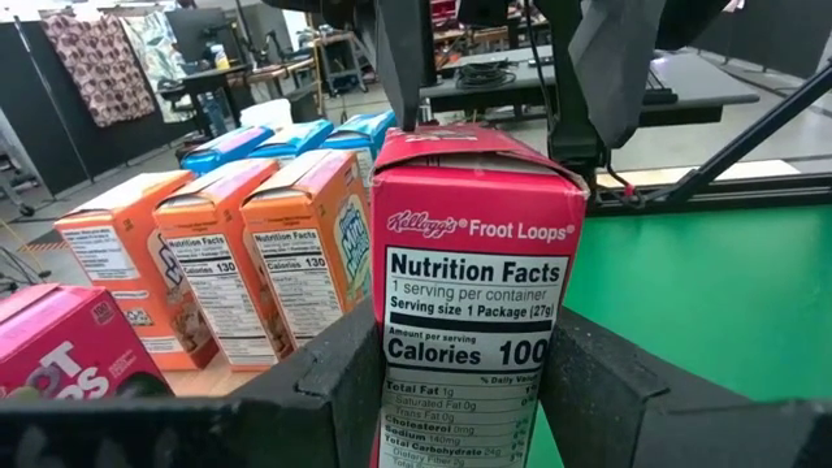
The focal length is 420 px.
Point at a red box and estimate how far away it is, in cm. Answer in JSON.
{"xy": [477, 207], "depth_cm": 7.9}
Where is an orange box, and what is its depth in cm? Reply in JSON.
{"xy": [108, 229], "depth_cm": 23.4}
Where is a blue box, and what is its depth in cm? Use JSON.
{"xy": [229, 147], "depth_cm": 32.5}
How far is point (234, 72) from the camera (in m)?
3.951
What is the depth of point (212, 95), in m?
4.266
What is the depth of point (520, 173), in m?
0.082
